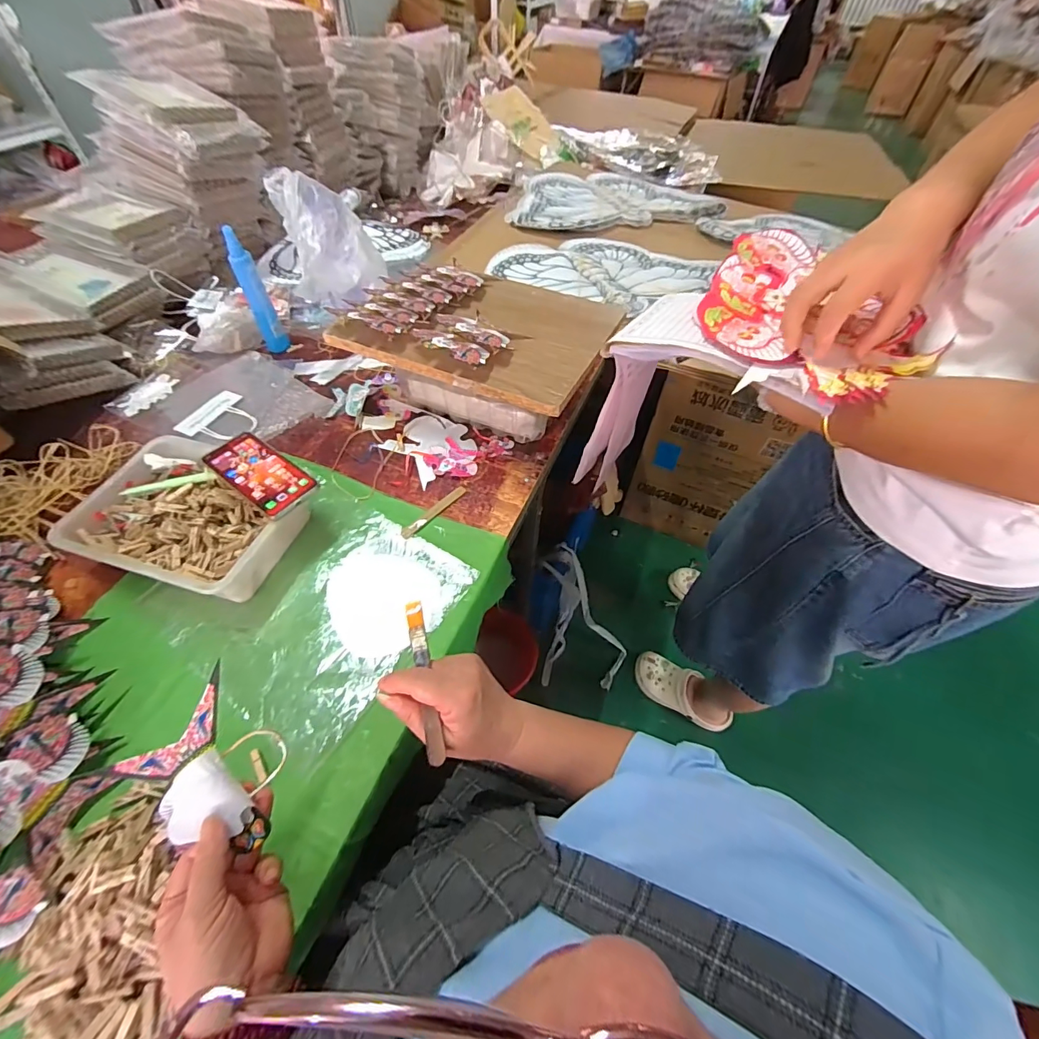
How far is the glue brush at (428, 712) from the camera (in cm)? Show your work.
Edge pixels: (411, 602), (438, 767)
Physical size parallel to the image plane ≈ 13.8 cm
Size in the image = sqrt((438 - 411)^2 + (767 - 602)^2) = 167 px
Focal length ≈ 440 px
Distance from the camera = focal length * physical size / size in the image = 440 * 13.8 / 167 = 36.4 cm
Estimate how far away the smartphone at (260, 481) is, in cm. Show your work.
Edge pixels: (223, 444), (298, 503)
Physical size parallel to the image plane ≈ 12.6 cm
Size in the image = sqrt((298 - 223)^2 + (503 - 444)^2) = 95 px
Distance from the camera = focal length * physical size / size in the image = 440 * 12.6 / 95 = 58.4 cm
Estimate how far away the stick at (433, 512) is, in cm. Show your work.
Edge pixels: (402, 536), (465, 488)
Physical size parallel to the image plane ≈ 11.7 cm
Size in the image = sqrt((465 - 402)^2 + (536 - 488)^2) = 79 px
Distance from the camera = focal length * physical size / size in the image = 440 * 11.7 / 79 = 65.2 cm
